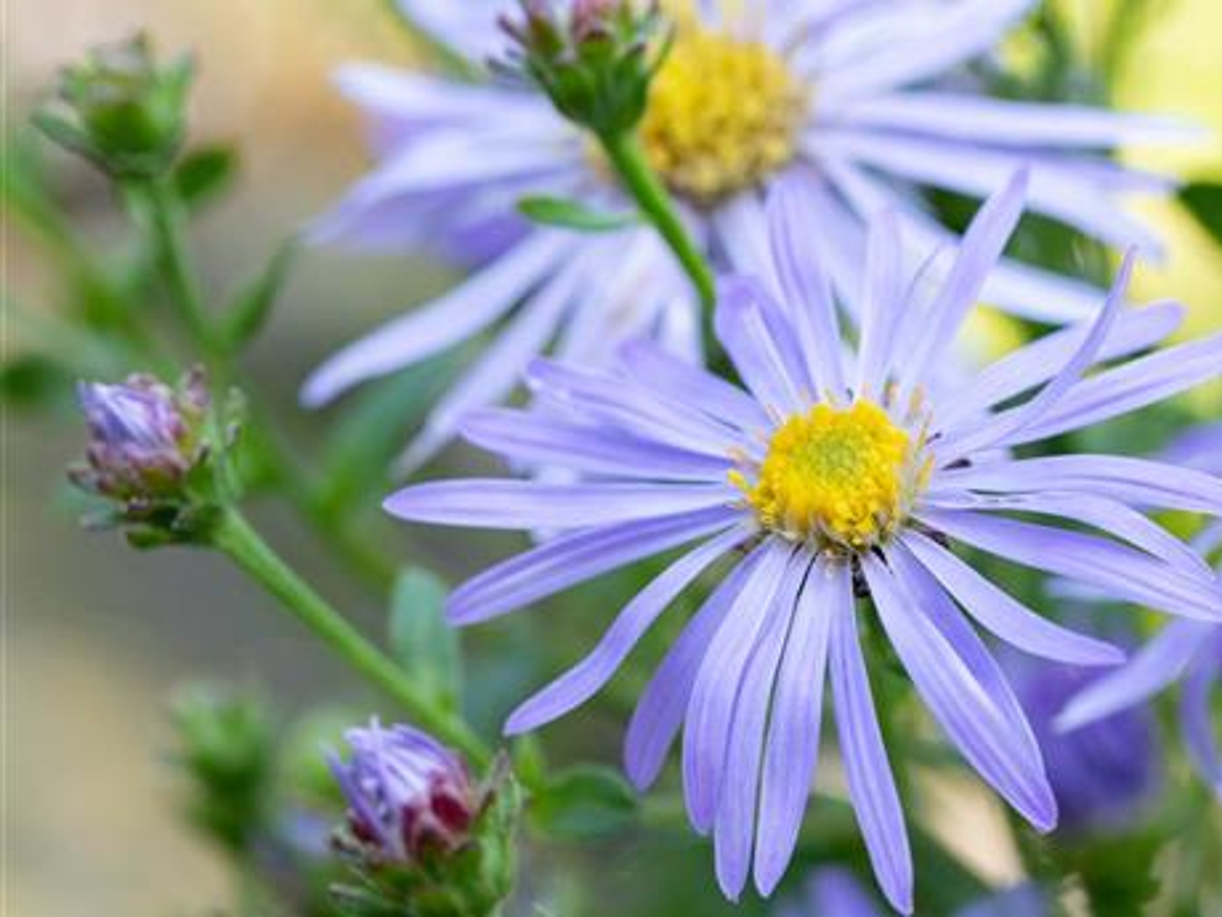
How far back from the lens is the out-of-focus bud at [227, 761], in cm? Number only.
25.2
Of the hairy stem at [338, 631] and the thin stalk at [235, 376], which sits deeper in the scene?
thin stalk
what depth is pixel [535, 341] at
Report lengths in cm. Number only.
23.2
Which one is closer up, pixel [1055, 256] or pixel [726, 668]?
pixel [726, 668]
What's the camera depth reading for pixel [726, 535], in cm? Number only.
19.5
